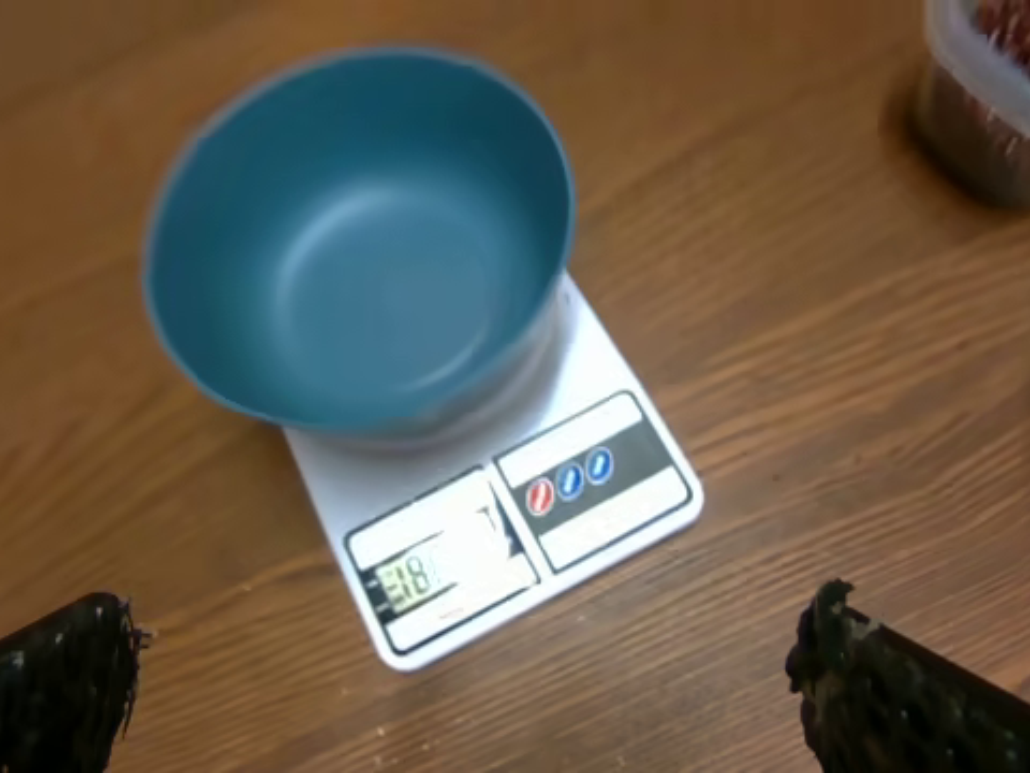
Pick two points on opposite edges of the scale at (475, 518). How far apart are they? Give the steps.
True span ~ 15.1 cm
Opposite edges: (337, 559), (645, 393)
Span in pixels = sqrt((645 - 337)**2 + (559 - 393)**2) = 350 px
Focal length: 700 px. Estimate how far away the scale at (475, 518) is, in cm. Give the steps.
Distance = focal length * true span / span in pixels = 700 * 15.1 / 350 = 30.2 cm
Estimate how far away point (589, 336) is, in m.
0.32
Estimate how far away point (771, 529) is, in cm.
29.7
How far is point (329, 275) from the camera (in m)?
0.33
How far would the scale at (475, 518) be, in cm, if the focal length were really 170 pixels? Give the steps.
Distance = focal length * true span / span in pixels = 170 * 15.1 / 350 = 7.3 cm
